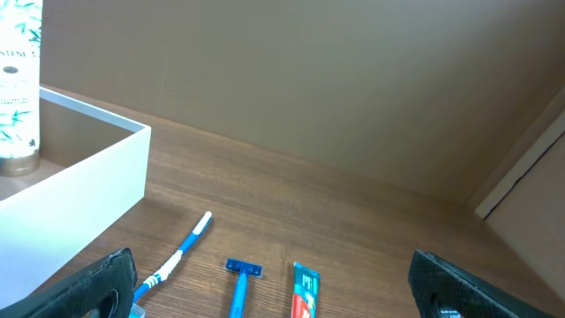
If the white bottle at (x=20, y=14) and the toothpaste swapped places, which one would move leftward in the picture, the toothpaste or the white bottle at (x=20, y=14)?
Answer: the toothpaste
If a banner gradually covered the image from the top down, which of the toothpaste or the white bottle at (x=20, y=14) would be hidden first?
Answer: the white bottle
Of two statements, 'the white bottle at (x=20, y=14) is left of the centre' and 'the white bottle at (x=20, y=14) is right of the centre', which is true, the first or the second?
Answer: the first
